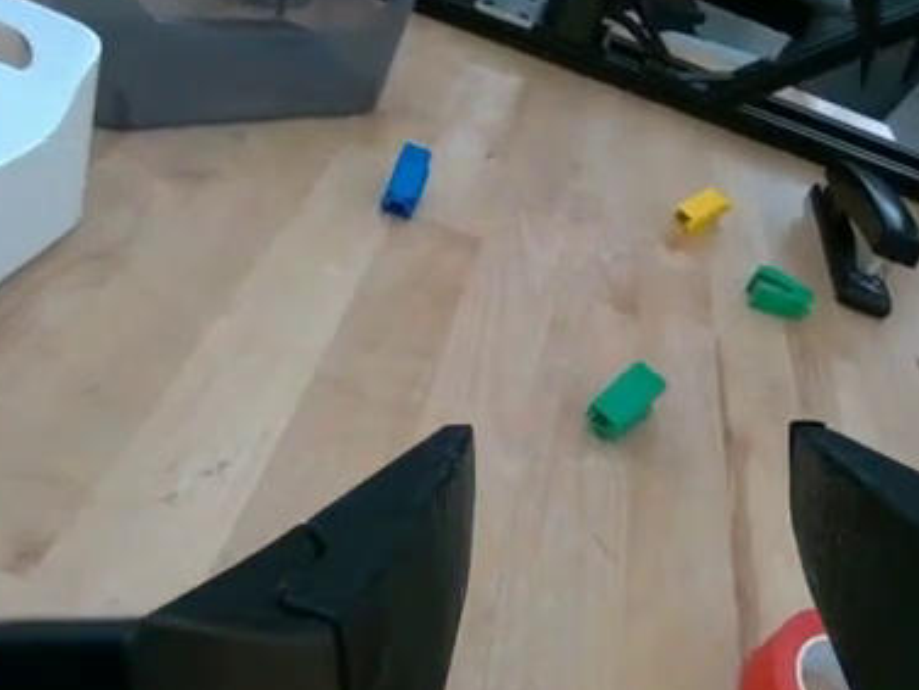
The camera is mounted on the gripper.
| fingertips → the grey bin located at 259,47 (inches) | 15.1 |
